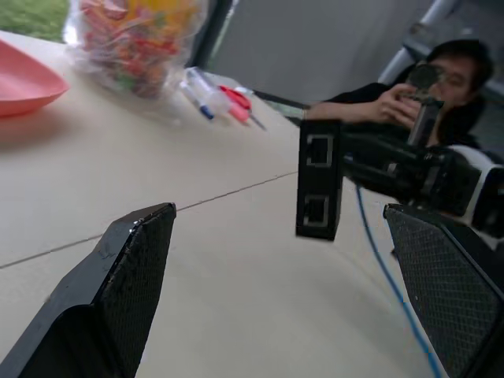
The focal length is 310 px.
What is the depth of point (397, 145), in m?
0.219
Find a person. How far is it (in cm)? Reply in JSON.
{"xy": [460, 69], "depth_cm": 94.3}
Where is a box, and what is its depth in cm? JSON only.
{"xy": [319, 179], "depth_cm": 15.4}
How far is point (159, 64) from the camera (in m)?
0.438
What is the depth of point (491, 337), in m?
0.059
